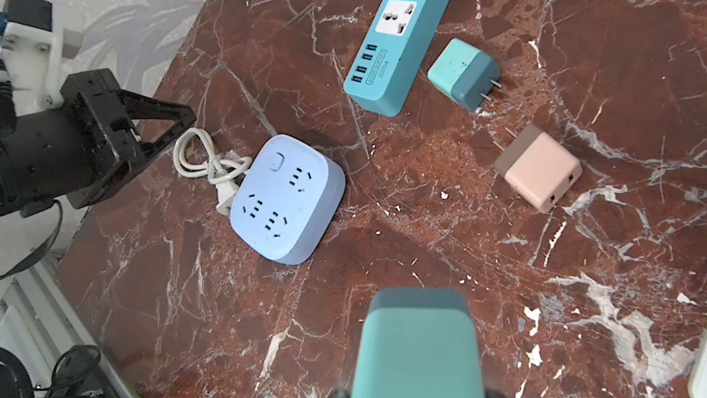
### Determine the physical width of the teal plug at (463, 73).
approximately 51 mm

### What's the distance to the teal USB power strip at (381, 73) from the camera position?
approximately 391 mm

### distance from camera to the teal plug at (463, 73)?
approximately 354 mm

